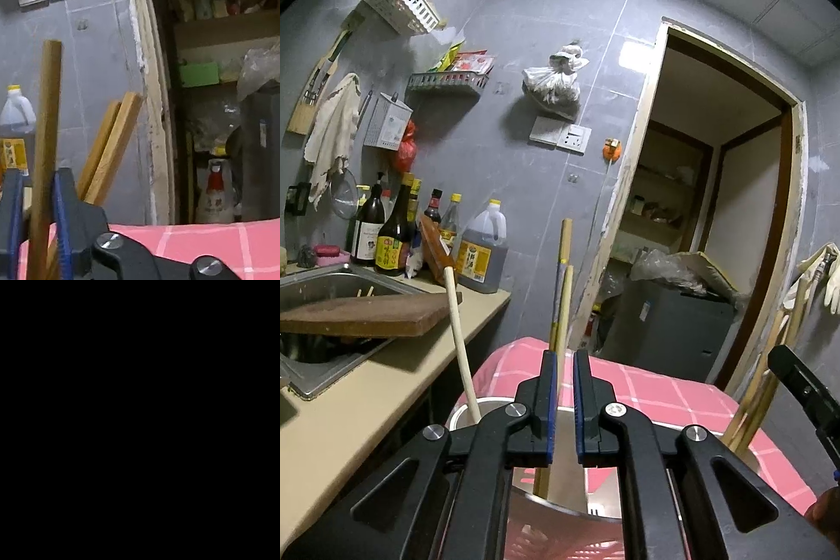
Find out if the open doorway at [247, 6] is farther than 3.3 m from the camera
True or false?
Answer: false
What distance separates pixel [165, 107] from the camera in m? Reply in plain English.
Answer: Somewhere near 0.803 m.
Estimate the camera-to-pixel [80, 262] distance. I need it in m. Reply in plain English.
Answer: Pixel [80, 262] sits about 0.078 m away.
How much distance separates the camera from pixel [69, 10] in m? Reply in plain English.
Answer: About 0.759 m from the camera.
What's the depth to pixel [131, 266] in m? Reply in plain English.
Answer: Pixel [131, 266] sits about 0.076 m away.
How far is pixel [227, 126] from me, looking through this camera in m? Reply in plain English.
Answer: About 1.950 m.
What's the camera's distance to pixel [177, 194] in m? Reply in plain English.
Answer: The depth is 0.914 m.
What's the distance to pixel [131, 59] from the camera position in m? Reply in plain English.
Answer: 0.766 m.
